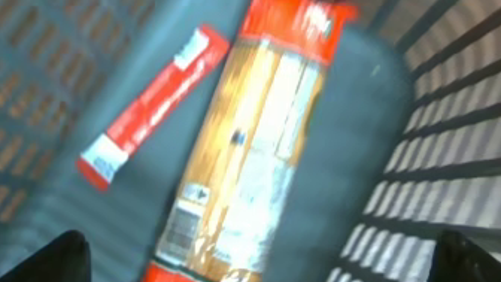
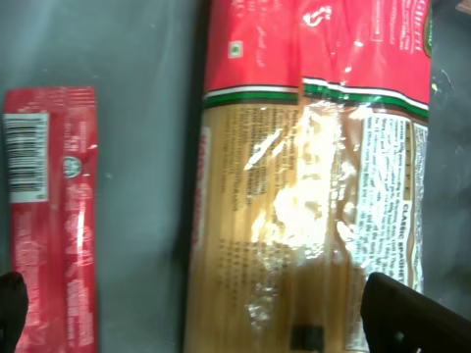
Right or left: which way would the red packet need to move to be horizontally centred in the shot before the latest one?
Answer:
Right.
